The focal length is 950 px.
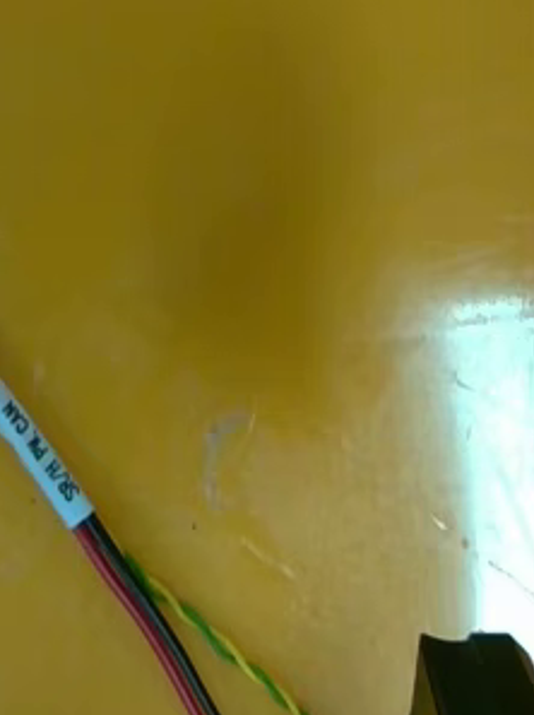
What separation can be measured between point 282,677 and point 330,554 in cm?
2.2

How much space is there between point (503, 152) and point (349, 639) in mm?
78

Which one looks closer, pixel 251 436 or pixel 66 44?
pixel 66 44

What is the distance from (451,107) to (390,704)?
3.69 inches

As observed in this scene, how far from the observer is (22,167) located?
12.4cm

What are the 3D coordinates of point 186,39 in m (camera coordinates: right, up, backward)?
(-0.010, 0.041, -0.119)

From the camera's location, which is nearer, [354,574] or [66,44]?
[66,44]

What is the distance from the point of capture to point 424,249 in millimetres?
132

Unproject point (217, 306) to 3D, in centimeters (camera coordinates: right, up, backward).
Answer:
(-0.7, 0.7, -13.3)

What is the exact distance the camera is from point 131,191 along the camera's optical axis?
0.414 ft

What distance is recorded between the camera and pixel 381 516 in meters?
0.148

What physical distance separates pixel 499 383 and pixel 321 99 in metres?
0.049

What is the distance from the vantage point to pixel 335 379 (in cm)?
13.9

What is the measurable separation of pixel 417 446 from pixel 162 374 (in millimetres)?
39

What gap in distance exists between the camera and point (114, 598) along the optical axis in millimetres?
150

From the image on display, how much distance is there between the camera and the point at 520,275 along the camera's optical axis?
0.443 feet

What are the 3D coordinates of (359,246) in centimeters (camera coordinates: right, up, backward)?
(1.3, 1.5, -13.2)

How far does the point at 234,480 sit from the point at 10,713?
2.09 inches

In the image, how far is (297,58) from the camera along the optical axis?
12.1 cm

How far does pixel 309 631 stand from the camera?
0.154 meters
